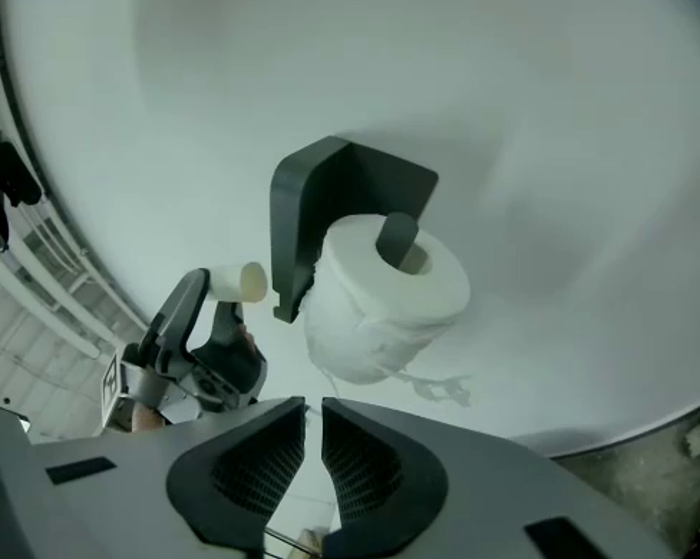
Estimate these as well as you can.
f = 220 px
Out of point [194, 357] and point [347, 273], which one is the farther away?
point [194, 357]

What's the distance to the black holder @ [344, 187] from the camera position?
191 mm

Can you estimate how far the black holder @ [344, 187] is from point [125, 258]?
906 mm

Is point [121, 318] nearer the camera than point [261, 285], or is it the reverse?
point [261, 285]

Tell me whether point [125, 258] is closer to the camera than point [231, 128]. Write 1 for yes and 0 for no.
0

How far does point [353, 105] lie from the point of view of this shot?
145 mm

